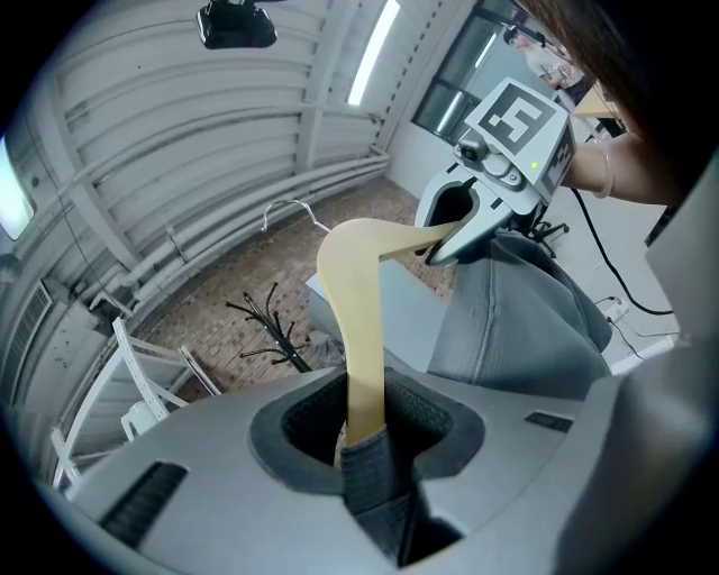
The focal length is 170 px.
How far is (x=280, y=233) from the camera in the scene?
5.414 feet

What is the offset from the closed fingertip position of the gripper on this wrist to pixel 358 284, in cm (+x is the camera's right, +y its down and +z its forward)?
(-1.0, -5.4, 0.3)

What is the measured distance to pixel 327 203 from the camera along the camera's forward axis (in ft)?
6.994

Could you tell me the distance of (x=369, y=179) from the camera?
282.4cm

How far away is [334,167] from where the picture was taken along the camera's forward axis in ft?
6.009

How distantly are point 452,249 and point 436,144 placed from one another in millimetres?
3476

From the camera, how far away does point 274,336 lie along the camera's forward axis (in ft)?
2.374

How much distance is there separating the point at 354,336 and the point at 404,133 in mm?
3738

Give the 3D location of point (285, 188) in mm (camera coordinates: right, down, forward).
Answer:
(-732, -950, 1426)

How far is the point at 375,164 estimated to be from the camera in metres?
2.613

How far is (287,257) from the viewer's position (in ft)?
5.027

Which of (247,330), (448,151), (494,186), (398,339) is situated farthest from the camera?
(448,151)

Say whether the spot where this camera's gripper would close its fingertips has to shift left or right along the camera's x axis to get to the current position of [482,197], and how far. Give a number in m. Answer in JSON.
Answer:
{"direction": "right", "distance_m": 0.109}

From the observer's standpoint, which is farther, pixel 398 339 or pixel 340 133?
pixel 340 133

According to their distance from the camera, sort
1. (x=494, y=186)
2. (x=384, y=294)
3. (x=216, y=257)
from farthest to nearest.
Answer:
(x=216, y=257), (x=384, y=294), (x=494, y=186)

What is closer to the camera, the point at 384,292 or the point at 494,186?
the point at 494,186

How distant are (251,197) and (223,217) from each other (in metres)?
0.292

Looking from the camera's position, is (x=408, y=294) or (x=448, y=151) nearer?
(x=408, y=294)

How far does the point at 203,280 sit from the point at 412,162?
3.624 meters

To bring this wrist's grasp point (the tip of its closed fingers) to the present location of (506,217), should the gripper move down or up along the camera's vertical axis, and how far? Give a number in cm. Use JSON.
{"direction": "up", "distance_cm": 11.7}

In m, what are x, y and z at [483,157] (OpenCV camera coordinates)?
(0.117, -0.124, 0.118)

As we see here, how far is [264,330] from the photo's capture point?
3.807ft

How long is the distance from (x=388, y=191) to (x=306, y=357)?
300.5cm

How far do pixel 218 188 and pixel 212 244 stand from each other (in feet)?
1.859

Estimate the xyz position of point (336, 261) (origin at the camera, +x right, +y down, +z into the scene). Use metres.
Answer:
(-0.017, -0.017, 0.114)

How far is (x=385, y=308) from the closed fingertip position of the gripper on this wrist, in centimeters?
76.9

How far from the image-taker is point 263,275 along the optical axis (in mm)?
1365
